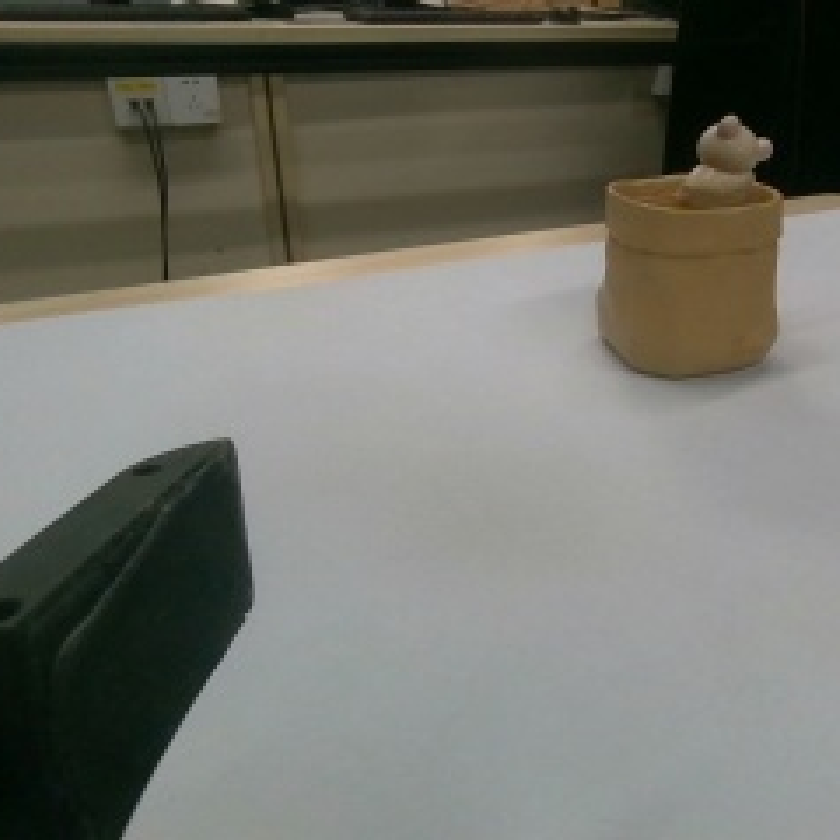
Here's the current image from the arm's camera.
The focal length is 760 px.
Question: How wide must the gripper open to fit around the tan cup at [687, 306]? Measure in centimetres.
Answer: 7.4

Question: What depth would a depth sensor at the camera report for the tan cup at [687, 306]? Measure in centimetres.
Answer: 32.9

